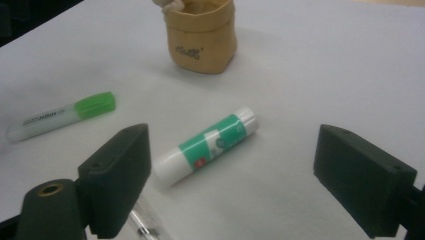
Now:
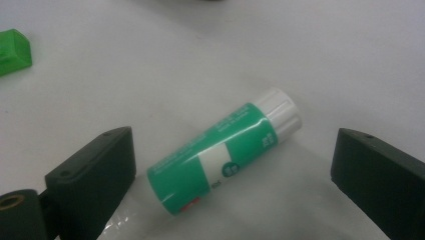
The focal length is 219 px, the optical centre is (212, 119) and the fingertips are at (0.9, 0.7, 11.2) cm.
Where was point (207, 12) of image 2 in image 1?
[212, 79]
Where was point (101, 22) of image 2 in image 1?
[154, 87]
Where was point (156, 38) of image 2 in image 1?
[183, 93]
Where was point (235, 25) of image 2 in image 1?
[227, 84]
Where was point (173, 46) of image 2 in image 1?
[192, 96]
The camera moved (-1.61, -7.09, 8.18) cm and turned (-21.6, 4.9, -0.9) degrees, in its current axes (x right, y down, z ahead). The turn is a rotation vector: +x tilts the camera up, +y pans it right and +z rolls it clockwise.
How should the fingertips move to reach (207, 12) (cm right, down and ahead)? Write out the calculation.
Match in image 1: (212, 79)
Lens distortion: small
Without the rotation = (212, 79) rotated by (21.6, -4.9, 0.9) degrees = (193, -18)
Shift in y = -18 - 12 = -30 px
Pixels from centre = -18 - 119 = -137 px
Depth = (focal length * move down - pixels from centre * move ahead) / shift = (219 * (-7.09) - (-137) * 8.18) / (-30) = (-1552.71 - (-1120.66)) / (-30) = -432.05 / (-30) = 14.4 cm
Right of the camera = (x - centre x) * depth / focal length = (207 - 212) * 14.4 / 219 = -0.3 cm
Down from the camera = (y - centre y) * depth / focal length = (12 - 119) * 14.4 / 219 = -7.0 cm
From the fingertips = (right, down, depth) - fingertips = (-0.3, -7.0, 14.4) - (0.9, 0.7, 11.2) = (-1.2, -7.7, 3.2) cm
Between the fingers? no
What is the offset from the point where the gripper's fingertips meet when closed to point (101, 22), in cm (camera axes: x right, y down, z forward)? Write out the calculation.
Match in image 1: (154, 87)
Lens distortion: small
Without the rotation = (154, 87) rotated by (21.6, -4.9, 0.9) degrees = (124, -11)
Shift in y = -11 - 22 = -33 px
Pixels from centre = -11 - 119 = -130 px
Depth = (focal length * move down - pixels from centre * move ahead) / shift = (219 * (-7.09) - (-130) * 8.18) / (-33) = (-1552.71 - (-1063.4)) / (-33) = -489.31 / (-33) = 14.8 cm
Right of the camera ≈ -7.6 cm
Down from the camera ≈ -6.7 cm
From the fingertips = (right, down, depth) - fingertips = (-7.6, -6.7, 14.8) - (0.9, 0.7, 11.2) = (-8.5, -7.4, 3.6) cm
Between the fingers? no
